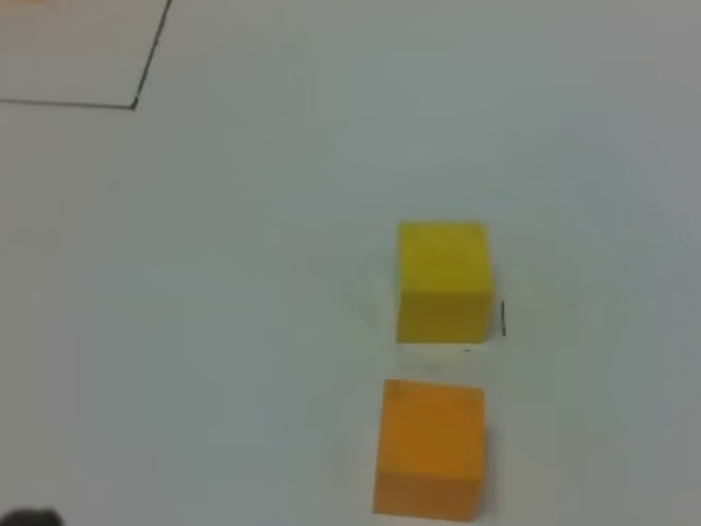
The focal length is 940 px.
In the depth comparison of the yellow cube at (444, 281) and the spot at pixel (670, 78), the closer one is the yellow cube at (444, 281).
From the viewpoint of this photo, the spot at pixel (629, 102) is 21 inches away.
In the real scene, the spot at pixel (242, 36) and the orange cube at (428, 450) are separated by 13 inches, point to point.
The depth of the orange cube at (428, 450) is 14 inches.
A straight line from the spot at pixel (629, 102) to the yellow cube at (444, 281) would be 8 inches long.
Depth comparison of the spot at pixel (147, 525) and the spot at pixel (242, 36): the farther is the spot at pixel (242, 36).
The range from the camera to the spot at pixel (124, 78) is 22 inches.
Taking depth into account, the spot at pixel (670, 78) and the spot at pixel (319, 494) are 13 inches apart.
